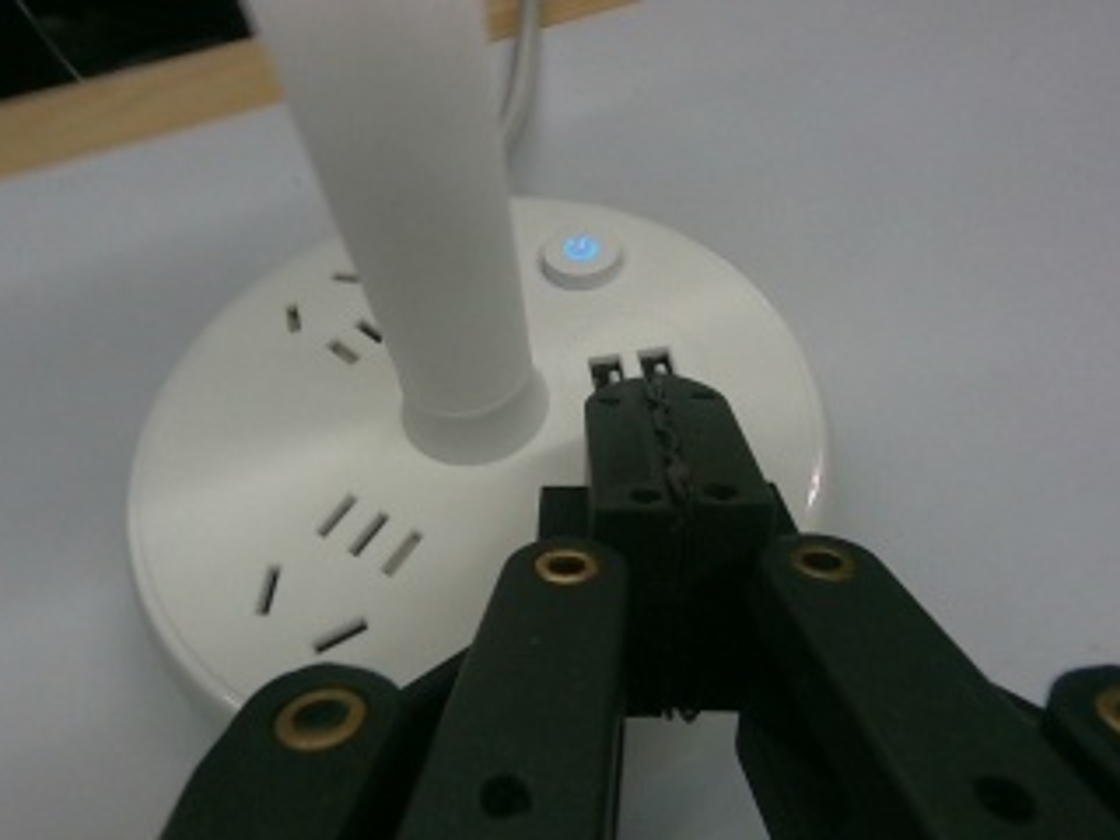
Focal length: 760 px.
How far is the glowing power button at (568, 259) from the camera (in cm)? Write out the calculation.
Physical span ≈ 1.5 cm
Endpoints: (540, 259), (621, 259)
Apparent span = 621 - 540 = 81 px
Depth = focal length * physical span / apparent span = 760 * 1.5 / 81 = 14.1 cm
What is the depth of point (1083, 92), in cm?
22.4
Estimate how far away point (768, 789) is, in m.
0.075
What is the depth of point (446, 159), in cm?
8.2
